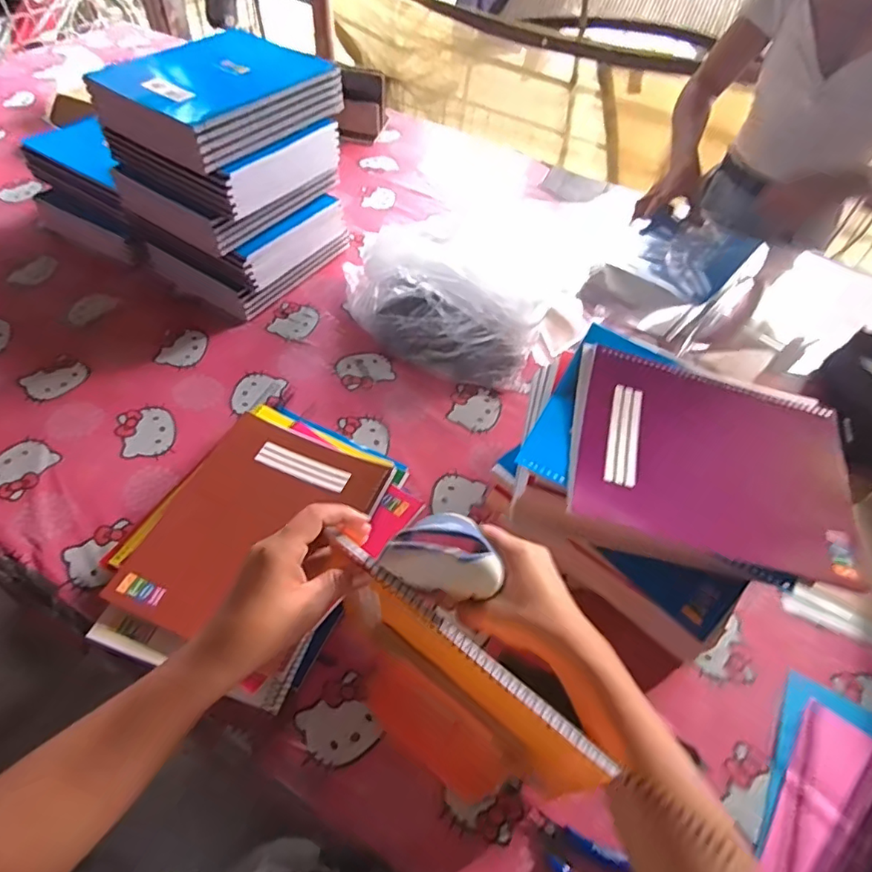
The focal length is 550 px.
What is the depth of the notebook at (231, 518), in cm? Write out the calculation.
Endpoints: (336, 438), (157, 628)
Physical size ≈ 27.8 cm
Size in the image = √((336 − 157)² + (628 − 438)²) = 261 px
Depth = focal length × physical size ÷ size in the image = 550 × 27.8 ÷ 261 = 58.6 cm
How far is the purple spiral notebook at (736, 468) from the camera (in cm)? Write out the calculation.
Endpoints: (572, 432), (851, 504)
Physical size ≈ 26.8 cm
Size in the image = √((851 − 572)² + (504 − 432)²) = 288 px
Depth = focal length × physical size ÷ size in the image = 550 × 26.8 ÷ 288 = 51.2 cm
